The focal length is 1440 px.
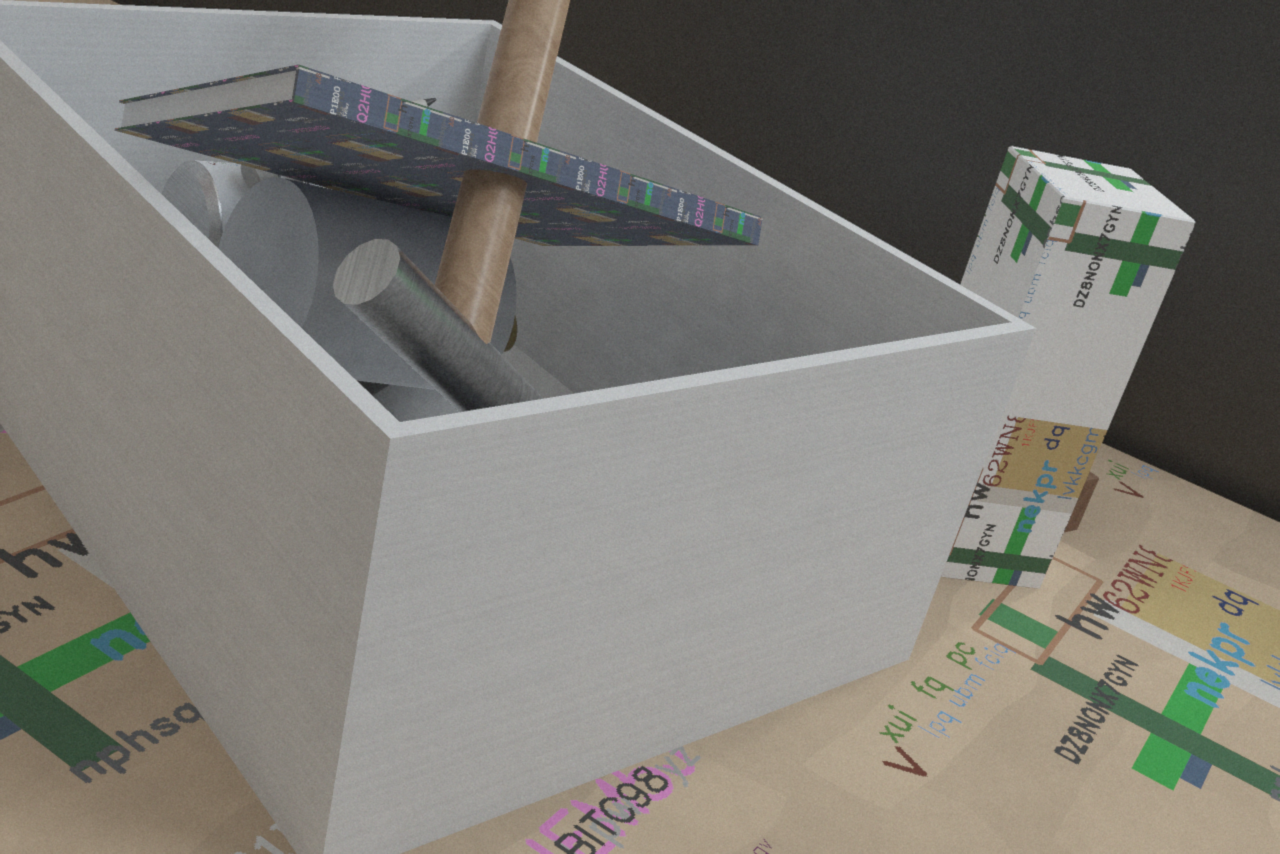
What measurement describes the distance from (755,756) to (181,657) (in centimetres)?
22.5

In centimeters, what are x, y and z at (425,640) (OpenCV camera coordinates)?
(-6.6, 6.6, 44.4)

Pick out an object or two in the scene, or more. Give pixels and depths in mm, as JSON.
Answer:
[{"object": "box", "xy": [1090, 335], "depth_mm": 672}, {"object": "book", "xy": [422, 159], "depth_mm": 552}]

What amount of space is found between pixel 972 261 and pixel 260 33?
380mm

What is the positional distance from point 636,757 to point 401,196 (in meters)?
0.274

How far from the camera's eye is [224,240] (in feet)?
2.130

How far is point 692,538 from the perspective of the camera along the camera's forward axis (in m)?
0.506

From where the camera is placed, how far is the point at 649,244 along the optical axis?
2.241ft

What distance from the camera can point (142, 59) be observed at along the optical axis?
27.86 inches

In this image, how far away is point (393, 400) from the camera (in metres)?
0.761

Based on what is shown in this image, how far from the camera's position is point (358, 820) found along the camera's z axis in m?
0.468

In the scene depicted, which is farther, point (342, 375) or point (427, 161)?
point (427, 161)

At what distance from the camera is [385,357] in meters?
0.640

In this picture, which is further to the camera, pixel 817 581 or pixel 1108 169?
pixel 1108 169

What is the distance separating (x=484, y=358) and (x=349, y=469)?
4.70 inches

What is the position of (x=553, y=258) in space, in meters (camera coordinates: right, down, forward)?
(-0.049, -0.095, 0.811)

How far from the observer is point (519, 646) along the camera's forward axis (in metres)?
0.475

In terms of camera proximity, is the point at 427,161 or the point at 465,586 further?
the point at 427,161
